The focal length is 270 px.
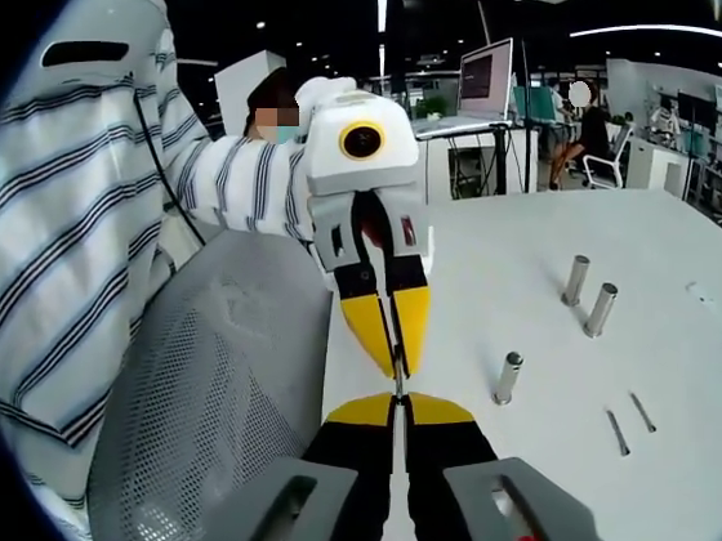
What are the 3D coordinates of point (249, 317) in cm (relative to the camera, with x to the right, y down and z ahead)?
(-12.5, 5.2, 28.4)

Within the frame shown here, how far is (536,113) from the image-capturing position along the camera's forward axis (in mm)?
1319

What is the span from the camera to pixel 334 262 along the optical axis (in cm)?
16.3

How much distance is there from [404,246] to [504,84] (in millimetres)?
661

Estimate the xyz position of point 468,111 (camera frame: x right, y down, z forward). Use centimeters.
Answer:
(33.7, -52.2, 72.9)

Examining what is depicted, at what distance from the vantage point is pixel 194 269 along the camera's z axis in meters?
0.249

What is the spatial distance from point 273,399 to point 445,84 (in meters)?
5.499

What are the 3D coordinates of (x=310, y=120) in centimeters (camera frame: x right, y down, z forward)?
(-3.6, -10.2, 16.4)

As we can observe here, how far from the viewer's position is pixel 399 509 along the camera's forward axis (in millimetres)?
144

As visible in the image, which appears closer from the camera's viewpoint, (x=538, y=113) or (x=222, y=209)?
(x=222, y=209)

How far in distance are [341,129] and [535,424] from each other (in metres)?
0.269

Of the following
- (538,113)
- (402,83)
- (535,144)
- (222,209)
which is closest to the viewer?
(222,209)

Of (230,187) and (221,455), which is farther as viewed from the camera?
(230,187)

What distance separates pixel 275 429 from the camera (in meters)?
0.226

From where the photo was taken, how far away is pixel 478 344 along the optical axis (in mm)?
262

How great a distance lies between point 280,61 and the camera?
355.4cm

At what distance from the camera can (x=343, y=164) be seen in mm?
164

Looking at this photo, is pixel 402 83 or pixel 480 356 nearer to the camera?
pixel 480 356

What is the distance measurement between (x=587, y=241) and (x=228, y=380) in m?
0.568

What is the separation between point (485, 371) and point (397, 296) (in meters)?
0.155

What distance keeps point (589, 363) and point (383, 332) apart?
0.774 ft

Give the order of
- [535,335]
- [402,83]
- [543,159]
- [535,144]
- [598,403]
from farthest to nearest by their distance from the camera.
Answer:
1. [402,83]
2. [543,159]
3. [535,144]
4. [535,335]
5. [598,403]

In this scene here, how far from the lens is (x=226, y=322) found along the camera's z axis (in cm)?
25.5
